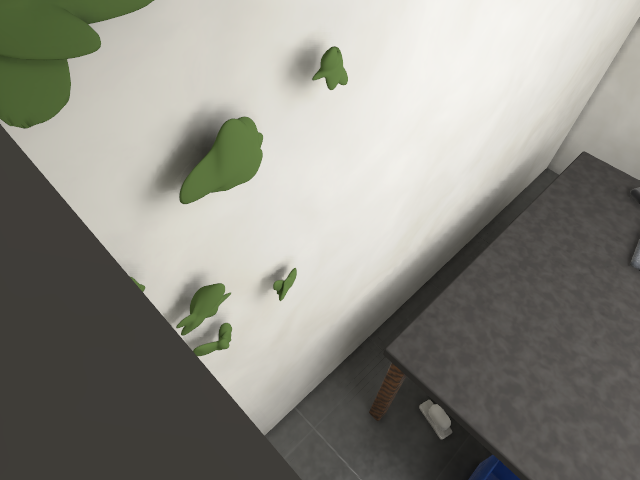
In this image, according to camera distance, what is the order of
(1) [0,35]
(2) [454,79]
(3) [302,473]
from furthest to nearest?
(3) [302,473] > (2) [454,79] > (1) [0,35]

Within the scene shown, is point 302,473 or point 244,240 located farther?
point 302,473

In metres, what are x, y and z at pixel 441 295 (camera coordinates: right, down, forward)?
(0.545, 0.249, 1.980)

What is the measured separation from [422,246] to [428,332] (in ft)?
1.850

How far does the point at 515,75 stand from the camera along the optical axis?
1.728 meters

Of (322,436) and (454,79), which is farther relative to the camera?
(322,436)

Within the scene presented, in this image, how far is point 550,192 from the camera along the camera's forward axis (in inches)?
96.21

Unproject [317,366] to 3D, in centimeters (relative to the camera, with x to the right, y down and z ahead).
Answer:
(-1.3, 63.5, 221.5)

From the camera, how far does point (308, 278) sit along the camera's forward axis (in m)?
1.453

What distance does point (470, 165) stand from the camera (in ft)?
6.663

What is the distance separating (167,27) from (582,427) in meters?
1.873

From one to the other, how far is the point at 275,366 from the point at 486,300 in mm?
978

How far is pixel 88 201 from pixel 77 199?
1.8 cm

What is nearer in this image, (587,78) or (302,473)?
(302,473)

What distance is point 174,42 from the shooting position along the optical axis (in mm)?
609

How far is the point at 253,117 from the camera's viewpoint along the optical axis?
2.660 ft

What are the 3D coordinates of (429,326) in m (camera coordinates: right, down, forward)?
(0.466, 0.368, 1.879)

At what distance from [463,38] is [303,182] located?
2.051 feet

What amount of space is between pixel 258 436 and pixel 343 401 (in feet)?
8.357

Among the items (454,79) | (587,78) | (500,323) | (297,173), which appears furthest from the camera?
(587,78)

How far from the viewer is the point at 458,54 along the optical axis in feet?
4.136

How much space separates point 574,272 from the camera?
2105mm

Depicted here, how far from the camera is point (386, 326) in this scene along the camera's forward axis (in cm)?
271.7
